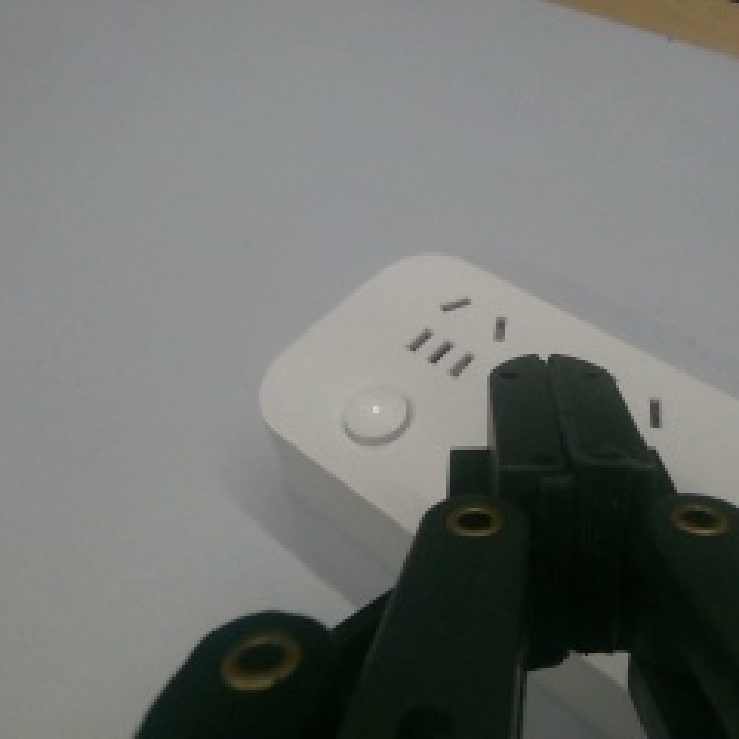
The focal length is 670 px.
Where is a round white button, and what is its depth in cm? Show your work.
Position in the image: (377, 417)
Edges: (343, 415), (407, 415)
Apparent size = 407 - 343 = 64 px
True size ≈ 1.4 cm
Distance = focal length · true size / apparent size = 670 · 1.4 / 64 = 14.7 cm
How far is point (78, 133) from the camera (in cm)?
27.8
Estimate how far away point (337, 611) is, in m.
0.154
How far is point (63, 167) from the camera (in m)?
0.263
